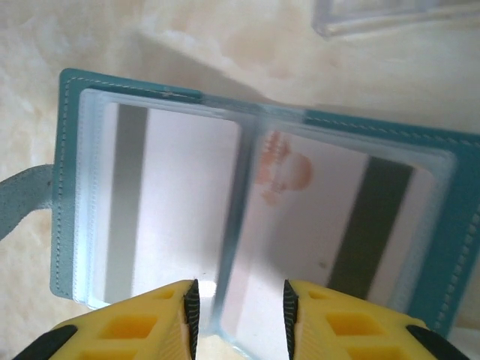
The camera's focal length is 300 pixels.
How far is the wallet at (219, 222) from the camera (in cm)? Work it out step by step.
Real size ≈ 15.6 cm
Edge pixels: (38, 193), (473, 264)
Apparent size = √((473 - 38)² + (264 - 193)²) = 441 px
Distance from the camera = focal length · real size / apparent size = 300 · 15.6 / 441 = 10.6 cm
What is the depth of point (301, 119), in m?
0.105
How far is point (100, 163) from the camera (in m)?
0.120
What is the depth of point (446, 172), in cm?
8.1
